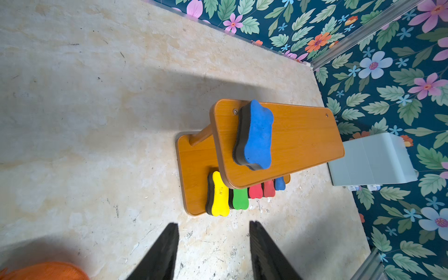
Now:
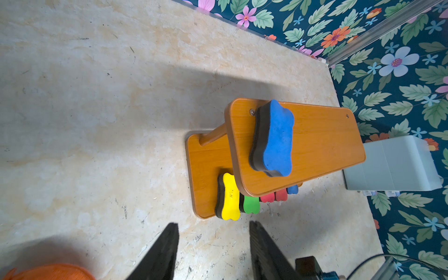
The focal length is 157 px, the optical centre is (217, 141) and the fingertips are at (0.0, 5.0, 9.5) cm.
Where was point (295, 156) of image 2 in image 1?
[277, 152]
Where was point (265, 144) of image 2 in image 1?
[246, 139]
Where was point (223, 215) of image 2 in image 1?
[213, 212]
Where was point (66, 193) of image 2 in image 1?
[57, 194]
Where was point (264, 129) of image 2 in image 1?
[246, 126]
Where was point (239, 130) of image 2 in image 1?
[223, 128]
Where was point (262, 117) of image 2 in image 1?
[244, 115]
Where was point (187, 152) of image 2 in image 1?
[178, 152]
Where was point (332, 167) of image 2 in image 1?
[312, 161]
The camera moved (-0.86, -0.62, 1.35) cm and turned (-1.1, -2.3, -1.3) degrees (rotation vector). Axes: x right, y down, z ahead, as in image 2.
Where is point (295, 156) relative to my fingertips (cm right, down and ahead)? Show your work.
In image 1: (277, 152)
Lens distortion: small
With the camera's turn undone = (277, 152) rotated by (1.1, 2.3, 1.3) degrees = (284, 151)
Shift in x = 284 − 295 = -11 px
Pixels from centre = 284 − 217 = 67 px
Depth = (focal length × move right − pixels from centre × move ahead) ÷ shift = (157 × (-0.86) − 67 × 1.35) ÷ (-11) = (-135.02 − 90.45) ÷ (-11) = -225.47 ÷ (-11) = 20.5 cm
Right of the camera ≈ 10.4 cm
Down from the camera ≈ 1.9 cm
From the fingertips = (right, down, depth) − fingertips = (10.4, 1.9, 20.5) − (0.0, 5.0, 9.5) = (10.4, -3.1, 11.0) cm
Between the fingers? no
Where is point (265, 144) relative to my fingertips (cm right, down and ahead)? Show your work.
In image 1: (246, 139)
Lens distortion: small
With the camera's turn undone = (246, 139) rotated by (1.1, 2.3, 1.3) degrees = (253, 137)
Shift in x = 253 − 265 = -12 px
Pixels from centre = 253 − 217 = 36 px
Depth = (focal length × move right − pixels from centre × move ahead) ÷ shift = (157 × (-0.86) − 36 × 1.35) ÷ (-12) = (-135.02 − 48.6) ÷ (-12) = -183.62 ÷ (-12) = 15.3 cm
Right of the camera = (x − centre x) × depth ÷ focal length = (265 − 217) × 15.3 ÷ 157 = 4.7 cm
Down from the camera = (y − centre y) × depth ÷ focal length = (144 − 141) × 15.3 ÷ 157 = 0.3 cm
From the fingertips = (right, down, depth) − fingertips = (4.7, 0.3, 15.3) − (0.0, 5.0, 9.5) = (4.7, -4.7, 5.8) cm
Between the fingers? no
